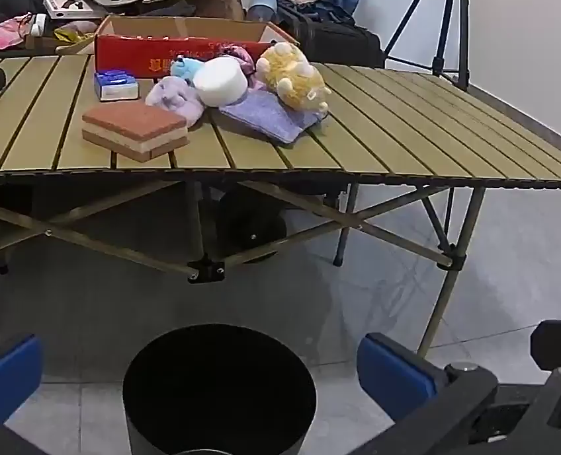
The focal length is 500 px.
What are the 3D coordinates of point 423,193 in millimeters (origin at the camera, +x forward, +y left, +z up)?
(689, -207, 48)

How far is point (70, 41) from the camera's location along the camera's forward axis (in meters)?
0.947

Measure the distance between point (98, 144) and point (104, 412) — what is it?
1.655 ft

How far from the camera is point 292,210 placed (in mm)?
1496

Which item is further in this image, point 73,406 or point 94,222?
point 94,222

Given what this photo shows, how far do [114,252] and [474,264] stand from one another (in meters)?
1.096

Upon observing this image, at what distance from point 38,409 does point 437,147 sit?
770mm

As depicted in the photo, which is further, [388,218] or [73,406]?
[388,218]

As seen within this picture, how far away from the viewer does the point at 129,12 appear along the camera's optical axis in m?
1.023

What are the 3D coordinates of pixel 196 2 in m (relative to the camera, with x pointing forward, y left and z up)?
(1.066, 0.184, 0.531)

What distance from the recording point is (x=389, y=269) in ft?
4.210

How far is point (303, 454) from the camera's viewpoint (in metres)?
0.773

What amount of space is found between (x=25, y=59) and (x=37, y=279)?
19.96 inches

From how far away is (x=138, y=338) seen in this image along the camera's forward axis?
0.949m

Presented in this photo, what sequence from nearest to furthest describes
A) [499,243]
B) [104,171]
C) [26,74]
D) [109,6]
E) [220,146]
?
[104,171], [220,146], [26,74], [109,6], [499,243]

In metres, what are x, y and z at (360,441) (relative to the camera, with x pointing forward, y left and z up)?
(0.811, -0.151, -0.376)

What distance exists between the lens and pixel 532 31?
242.6 centimetres

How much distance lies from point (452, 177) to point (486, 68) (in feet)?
8.924

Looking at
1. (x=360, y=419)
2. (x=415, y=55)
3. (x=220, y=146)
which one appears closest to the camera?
(x=220, y=146)

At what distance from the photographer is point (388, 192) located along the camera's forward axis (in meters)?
1.691

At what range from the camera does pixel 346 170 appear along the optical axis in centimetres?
53.5

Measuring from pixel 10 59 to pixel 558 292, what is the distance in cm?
152.9

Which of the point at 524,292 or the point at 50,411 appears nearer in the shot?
the point at 50,411
